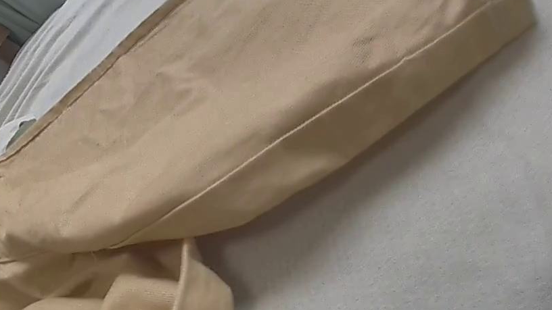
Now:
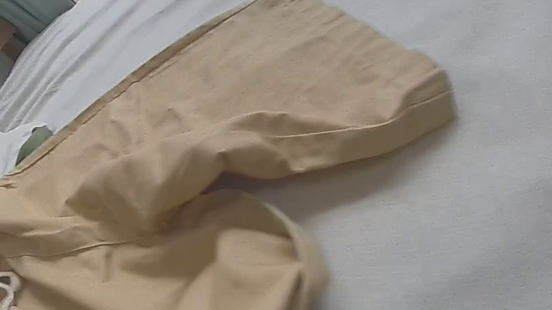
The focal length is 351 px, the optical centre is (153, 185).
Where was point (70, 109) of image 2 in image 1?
[57, 95]
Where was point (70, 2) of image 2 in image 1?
out of view
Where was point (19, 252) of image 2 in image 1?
out of view
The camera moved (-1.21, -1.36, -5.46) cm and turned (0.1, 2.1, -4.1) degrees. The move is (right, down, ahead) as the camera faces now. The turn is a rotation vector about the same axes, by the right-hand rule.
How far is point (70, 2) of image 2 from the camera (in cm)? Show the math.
Same point in image 1: out of view, so can't triangulate
Estimated depth ~ 120.3 cm
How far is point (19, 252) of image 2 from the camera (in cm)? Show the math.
Same point in image 1: out of view, so can't triangulate
Estimated depth ~ 29.0 cm
